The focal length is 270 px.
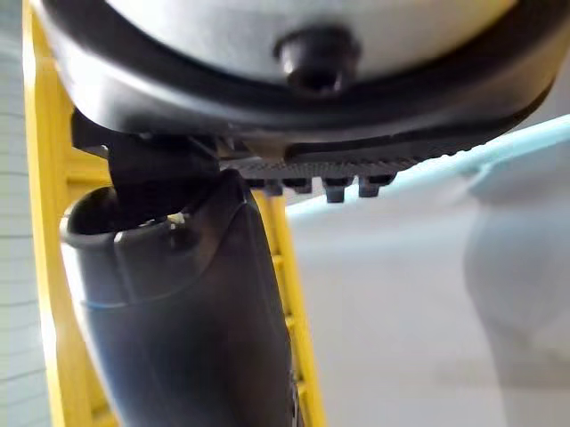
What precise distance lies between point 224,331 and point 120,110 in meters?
0.056

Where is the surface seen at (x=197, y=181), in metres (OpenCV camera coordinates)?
(-0.023, -0.009, 0.067)

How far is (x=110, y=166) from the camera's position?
0.231 feet

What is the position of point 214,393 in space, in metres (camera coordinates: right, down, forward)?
(-0.018, 0.041, 0.062)

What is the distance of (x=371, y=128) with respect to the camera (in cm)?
6.1

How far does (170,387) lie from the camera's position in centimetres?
6.2

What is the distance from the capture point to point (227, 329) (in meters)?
0.064

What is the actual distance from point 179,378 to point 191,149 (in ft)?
0.179

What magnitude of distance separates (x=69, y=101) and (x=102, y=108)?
0.129 m

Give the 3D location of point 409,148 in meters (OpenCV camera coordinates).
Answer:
(0.032, -0.018, 0.071)

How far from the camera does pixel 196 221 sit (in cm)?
6.0

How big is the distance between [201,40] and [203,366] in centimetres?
6.8

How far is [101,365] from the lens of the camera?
2.51 inches

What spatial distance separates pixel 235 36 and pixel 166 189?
0.037 metres

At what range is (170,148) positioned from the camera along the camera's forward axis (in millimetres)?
67

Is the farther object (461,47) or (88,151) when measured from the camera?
(88,151)

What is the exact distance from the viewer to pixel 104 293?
0.196ft

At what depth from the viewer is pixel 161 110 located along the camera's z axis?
0.195 feet

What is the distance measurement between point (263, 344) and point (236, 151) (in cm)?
5.3
